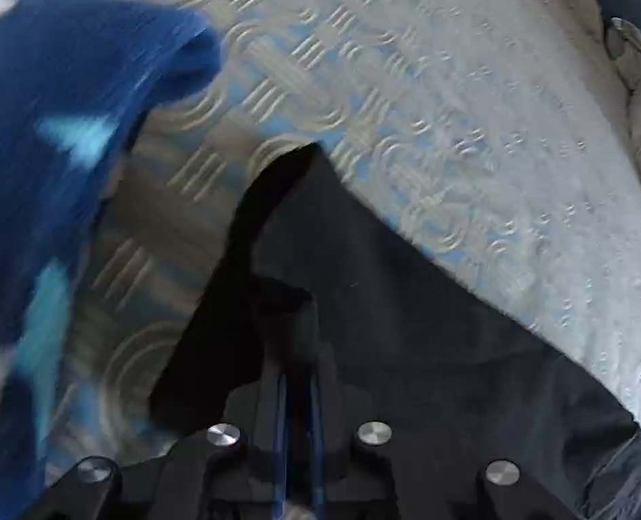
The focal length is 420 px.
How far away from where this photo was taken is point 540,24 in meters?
0.635

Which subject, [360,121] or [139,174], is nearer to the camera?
[139,174]

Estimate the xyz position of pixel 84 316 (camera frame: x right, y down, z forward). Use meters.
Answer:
(-0.094, 0.023, 0.148)

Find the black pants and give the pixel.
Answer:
[451,336]

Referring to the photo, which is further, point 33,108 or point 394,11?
point 394,11

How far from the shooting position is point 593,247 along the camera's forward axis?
431mm

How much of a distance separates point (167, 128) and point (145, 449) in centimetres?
14.4

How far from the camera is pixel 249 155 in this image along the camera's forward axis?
204 millimetres

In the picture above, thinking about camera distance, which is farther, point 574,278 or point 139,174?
point 574,278

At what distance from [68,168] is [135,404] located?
0.098m

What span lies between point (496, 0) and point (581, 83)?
0.935 ft

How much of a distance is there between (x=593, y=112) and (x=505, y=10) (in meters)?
0.276

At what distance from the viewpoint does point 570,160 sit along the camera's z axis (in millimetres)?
464

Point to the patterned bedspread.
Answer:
(383,45)

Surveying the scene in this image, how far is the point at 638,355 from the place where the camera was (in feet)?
1.530

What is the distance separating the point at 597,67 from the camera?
2.818 feet

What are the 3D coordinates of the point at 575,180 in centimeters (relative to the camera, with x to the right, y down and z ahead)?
(32.1, -9.8, 45.0)

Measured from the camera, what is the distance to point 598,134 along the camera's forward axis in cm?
61.0

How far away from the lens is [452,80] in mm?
342
